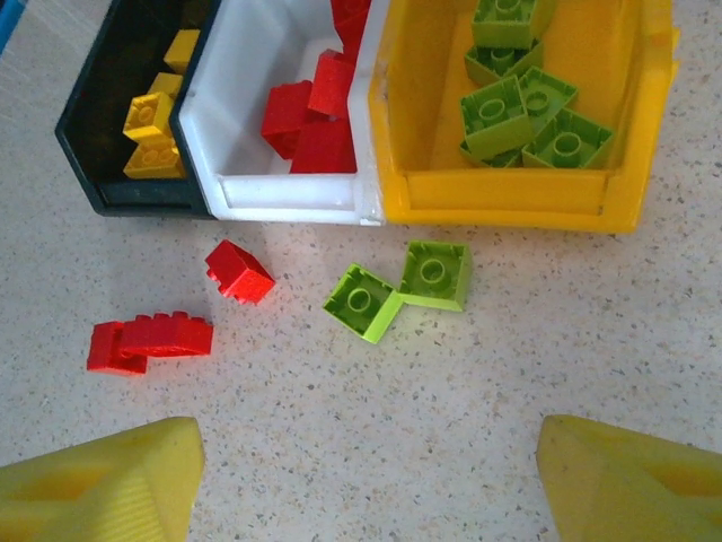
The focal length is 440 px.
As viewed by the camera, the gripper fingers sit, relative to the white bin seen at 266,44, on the right.
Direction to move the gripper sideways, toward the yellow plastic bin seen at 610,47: right.
